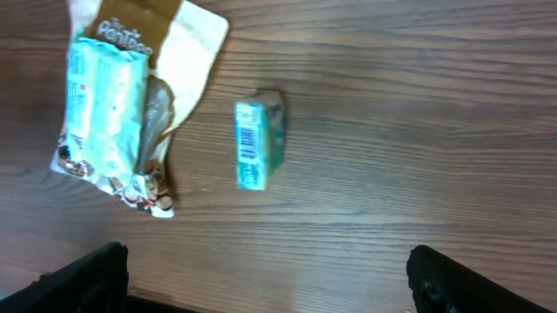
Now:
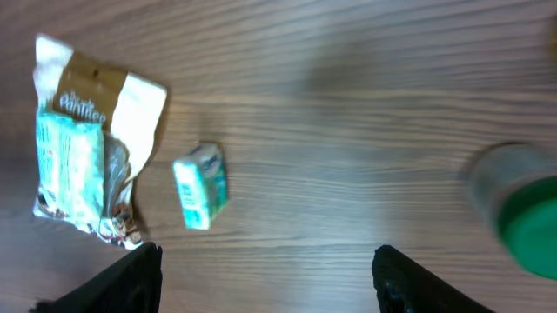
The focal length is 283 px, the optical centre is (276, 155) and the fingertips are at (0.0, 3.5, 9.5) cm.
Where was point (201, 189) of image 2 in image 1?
[263, 138]
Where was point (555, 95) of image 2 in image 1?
out of view
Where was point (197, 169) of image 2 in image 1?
[264, 113]
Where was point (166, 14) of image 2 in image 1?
out of view
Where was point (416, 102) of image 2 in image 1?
[542, 44]
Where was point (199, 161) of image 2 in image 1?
[266, 104]
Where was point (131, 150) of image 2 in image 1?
[177, 94]
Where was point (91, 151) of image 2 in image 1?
[133, 87]
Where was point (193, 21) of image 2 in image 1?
out of view
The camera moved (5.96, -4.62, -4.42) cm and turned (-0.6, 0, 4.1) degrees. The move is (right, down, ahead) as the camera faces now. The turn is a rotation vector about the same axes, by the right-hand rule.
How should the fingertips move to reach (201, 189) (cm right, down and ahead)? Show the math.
Match in image 1: (263, 138)
Lens distortion: small
Without the rotation = (263, 138) rotated by (0.6, 0, -4.1) degrees = (262, 136)
Parallax in x = 262 - 201 = 61 px
Pixels from centre = 262 - 276 = -14 px
Depth = (focal length * move right - pixels from centre * move ahead) / parallax = (283 * 5.96 - (-14) * (-4.42)) / 61 = (1686.68 - 61.88) / 61 = 1624.8 / 61 = 26.6 cm
Right of the camera = (x - centre x) * depth / focal length = (201 - 276) * 26.6 / 283 = -7.0 cm
Down from the camera = (y - centre y) * depth / focal length = (189 - 155) * 26.6 / 283 = 3.2 cm
Offset = (right, down, depth) - fingertips = (-7.0, 3.2, 26.6) - (0.0, 3.5, 9.5) = (-7.0, -0.3, 17.1) cm
Would the fingertips close on that exact spot? no
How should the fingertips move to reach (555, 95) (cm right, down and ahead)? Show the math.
Match in image 1: out of view, so can't triangulate
Estimated depth: about 21.3 cm
Right of the camera: about 21.3 cm
Down from the camera: about -4.6 cm
Offset = (right, down, depth) - fingertips = (21.3, -4.6, 21.3) - (0.0, 3.5, 9.5) = (21.3, -8.1, 11.8) cm
Would the fingertips close on that exact spot? no
